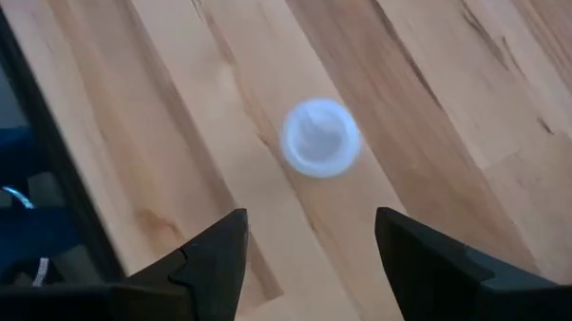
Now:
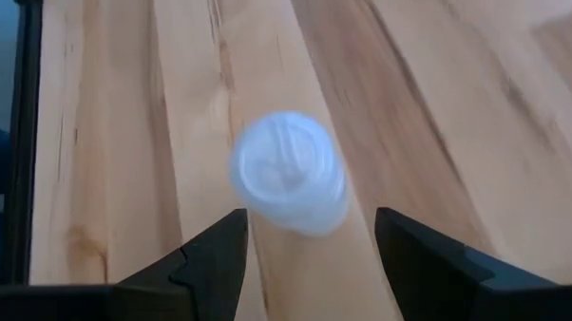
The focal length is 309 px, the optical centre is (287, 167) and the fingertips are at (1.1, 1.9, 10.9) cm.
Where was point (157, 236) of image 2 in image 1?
[213, 207]
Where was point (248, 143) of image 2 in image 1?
[293, 131]
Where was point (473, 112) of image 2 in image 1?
[443, 46]
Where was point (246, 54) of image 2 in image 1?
[236, 26]
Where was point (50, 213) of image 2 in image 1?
[112, 204]
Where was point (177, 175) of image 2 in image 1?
[212, 153]
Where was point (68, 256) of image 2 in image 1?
[143, 233]
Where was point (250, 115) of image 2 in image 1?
[257, 84]
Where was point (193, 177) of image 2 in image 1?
[226, 152]
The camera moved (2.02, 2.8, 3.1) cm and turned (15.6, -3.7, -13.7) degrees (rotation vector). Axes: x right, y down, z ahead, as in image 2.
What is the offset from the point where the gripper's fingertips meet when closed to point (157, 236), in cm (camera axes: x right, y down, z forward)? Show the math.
In image 1: (213, 207)
Lens distortion: small
With the camera's turn undone = (213, 207) rotated by (-15.6, 3.7, 13.7) degrees = (211, 278)
Parallax in x = 211 − 157 = 54 px
Pixels from centre = 211 − 287 = -76 px
Depth = (focal length × move right − pixels from centre × move ahead) ÷ parallax = (309 × 2.02 − (-76) × 3.1) ÷ 54 = (624.18 − (-235.6)) ÷ 54 = 859.78 ÷ 54 = 15.9 cm
Right of the camera = (x − centre x) × depth ÷ focal length = (157 − 287) × 15.9 ÷ 309 = -6.7 cm
Down from the camera = (y − centre y) × depth ÷ focal length = (236 − 167) × 15.9 ÷ 309 = 3.6 cm
From the fingertips = (right, down, depth) − fingertips = (-6.7, 3.6, 15.9) − (1.1, 1.9, 10.9) = (-7.8, 1.7, 5.0) cm
Is that point where the fingertips would close? no
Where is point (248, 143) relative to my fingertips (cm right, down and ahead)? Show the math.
In image 1: (293, 131)
Lens distortion: small
With the camera's turn undone = (293, 131) rotated by (-15.6, 3.7, 13.7) degrees = (311, 220)
Parallax in y = 220 − 143 = 77 px
Pixels from centre = 220 − 167 = 53 px
Depth = (focal length × move down − pixels from centre × move ahead) ÷ parallax = (309 × 2.8 − 53 × 3.1) ÷ 77 = (865.2 − 164.3) ÷ 77 = 700.9 ÷ 77 = 9.1 cm
Right of the camera = (x − centre x) × depth ÷ focal length = (248 − 287) × 9.1 ÷ 309 = -1.1 cm
Down from the camera = (y − centre y) × depth ÷ focal length = (143 − 167) × 9.1 ÷ 309 = -0.7 cm
From the fingertips = (right, down, depth) − fingertips = (-1.1, -0.7, 9.1) − (1.1, 1.9, 10.9) = (-2.2, -2.6, -1.8) cm
Is that point where the fingertips would close? no
